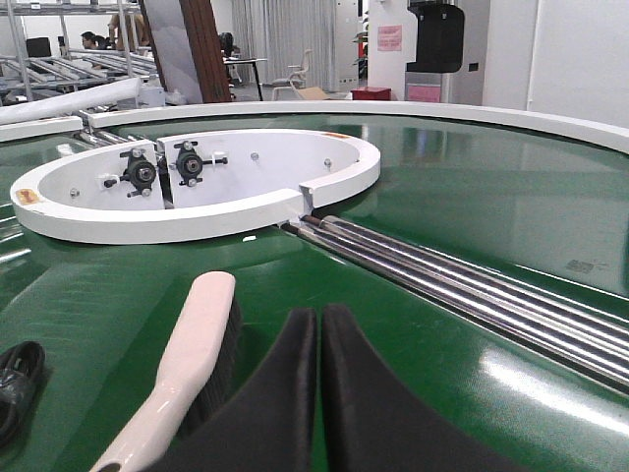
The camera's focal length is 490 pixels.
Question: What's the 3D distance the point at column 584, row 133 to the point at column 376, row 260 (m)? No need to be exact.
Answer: 0.82 metres

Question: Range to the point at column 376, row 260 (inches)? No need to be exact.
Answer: 23 inches

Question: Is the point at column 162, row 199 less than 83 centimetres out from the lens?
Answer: No

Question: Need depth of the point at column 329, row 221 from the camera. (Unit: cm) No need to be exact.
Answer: 69 centimetres

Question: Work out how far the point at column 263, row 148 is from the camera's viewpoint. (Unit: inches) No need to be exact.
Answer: 46 inches

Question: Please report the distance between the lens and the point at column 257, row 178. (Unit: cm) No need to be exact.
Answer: 117 centimetres

